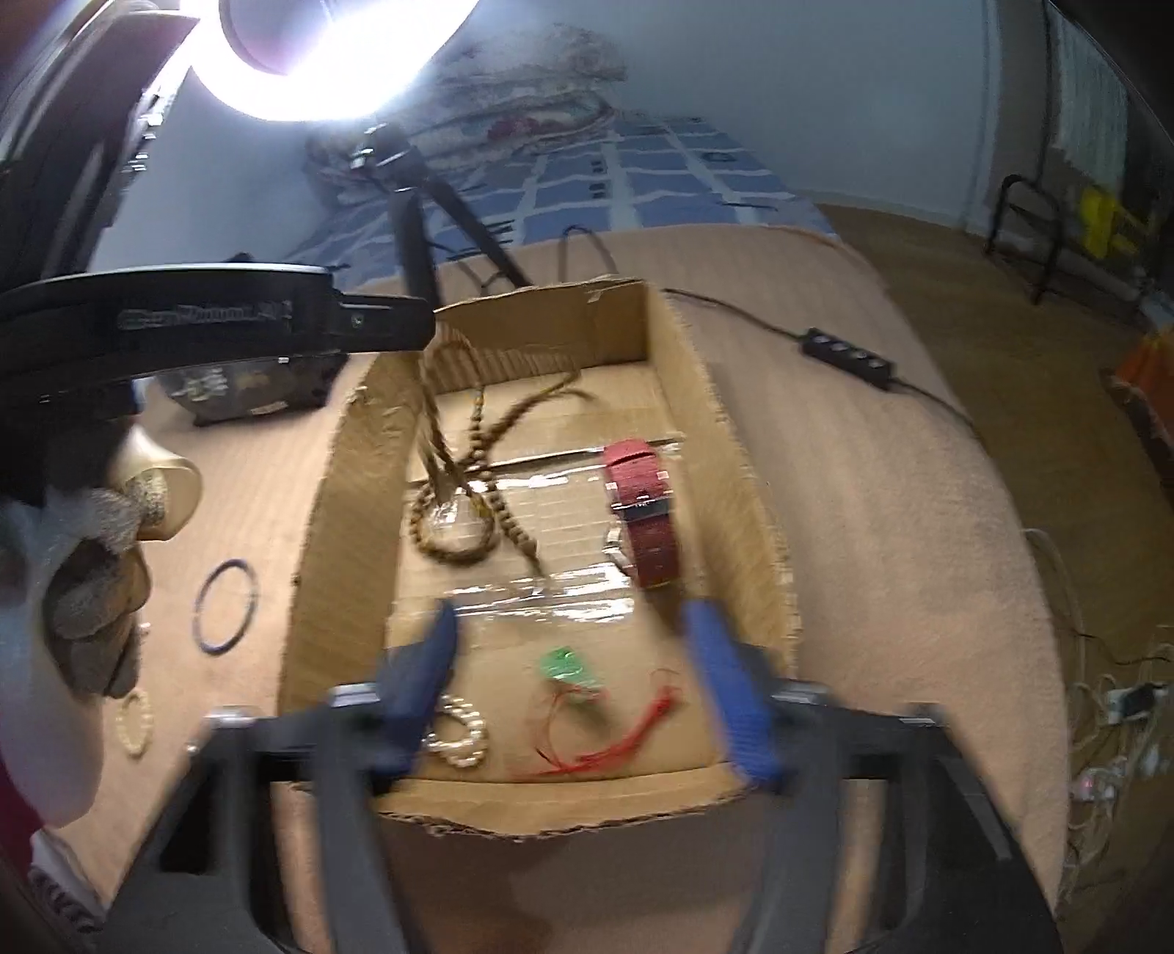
Prompt: To reach the cardboard box at column 365, row 594, which way would the red-strapped watch at column 637, row 481 need to slide across the image, right or left?
Response: Left

Prompt: The red-strapped watch at column 637, row 481 narrower than 4 cm? Answer yes or no.
Response: Yes

